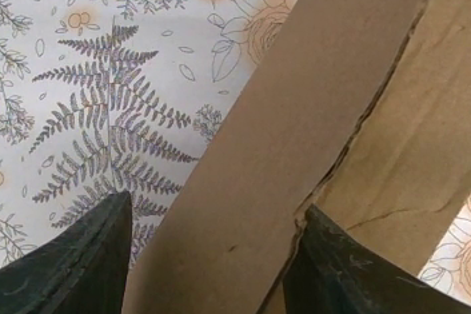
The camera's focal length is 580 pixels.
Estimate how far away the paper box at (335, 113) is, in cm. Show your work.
Physical span ≈ 6.1 cm
Edge pixels: (260, 67), (467, 194)
Apparent span = √((467 - 260)² + (194 - 67)²) = 243 px
Depth = focal length · physical span / apparent span = 580 · 6.1 / 243 = 14.6 cm
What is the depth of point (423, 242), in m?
0.14
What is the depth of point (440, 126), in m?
0.14
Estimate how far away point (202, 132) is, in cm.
33.1
